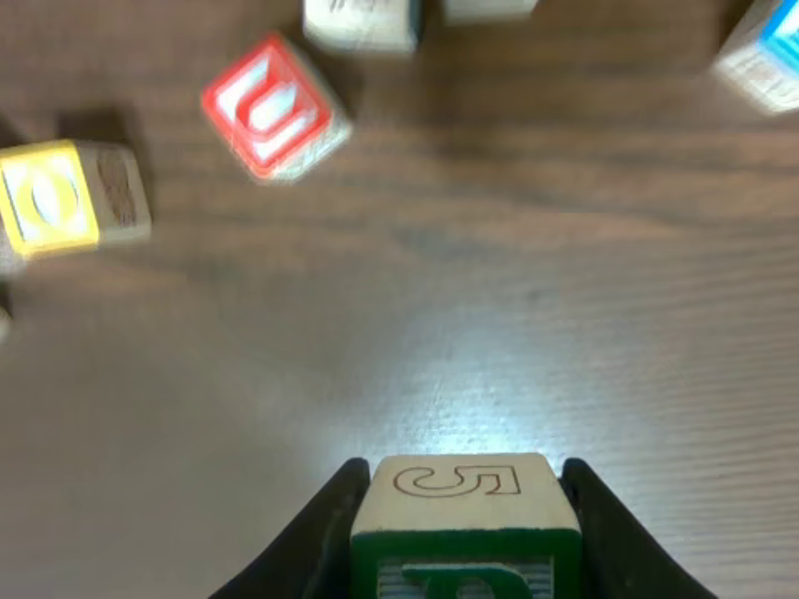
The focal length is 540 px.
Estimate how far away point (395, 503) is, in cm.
7.8
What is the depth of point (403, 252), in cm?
19.7
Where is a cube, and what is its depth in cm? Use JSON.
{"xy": [270, 105], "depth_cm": 15.8}
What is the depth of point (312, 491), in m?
0.219
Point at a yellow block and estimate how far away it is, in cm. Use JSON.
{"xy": [37, 172], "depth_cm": 16.4}
